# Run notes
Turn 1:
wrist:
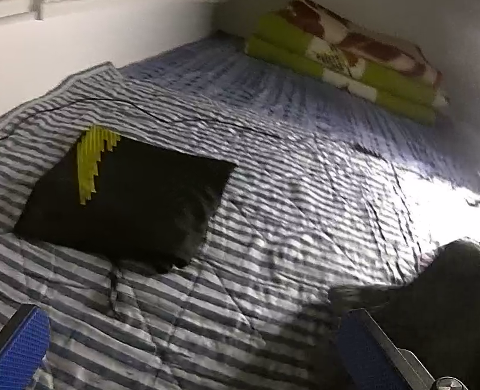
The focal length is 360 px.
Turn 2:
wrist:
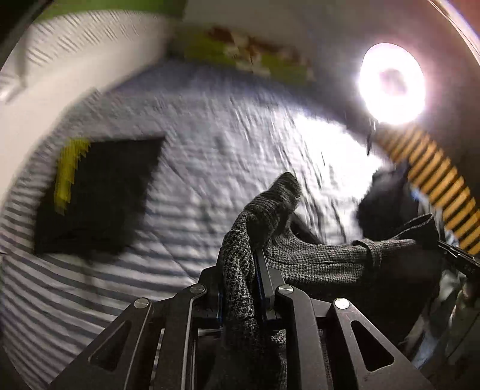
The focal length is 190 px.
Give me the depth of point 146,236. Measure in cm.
Approximately 21.7cm.
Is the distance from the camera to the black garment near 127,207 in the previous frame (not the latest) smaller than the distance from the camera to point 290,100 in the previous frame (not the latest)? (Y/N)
Y.
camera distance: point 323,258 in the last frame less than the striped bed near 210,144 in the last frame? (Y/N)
Y.
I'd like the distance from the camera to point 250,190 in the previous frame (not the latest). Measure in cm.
Approximately 58.1cm.
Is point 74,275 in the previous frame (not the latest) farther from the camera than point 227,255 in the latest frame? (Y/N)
Y.
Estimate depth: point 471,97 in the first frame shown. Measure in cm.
Approximately 162.6cm.
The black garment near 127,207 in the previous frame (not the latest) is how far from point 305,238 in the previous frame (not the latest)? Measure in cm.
Approximately 25.0cm.
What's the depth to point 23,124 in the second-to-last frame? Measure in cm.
Approximately 55.4cm.
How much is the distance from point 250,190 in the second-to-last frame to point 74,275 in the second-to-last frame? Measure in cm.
Approximately 31.4cm.
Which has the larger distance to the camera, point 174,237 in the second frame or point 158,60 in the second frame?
Point 158,60 in the second frame.
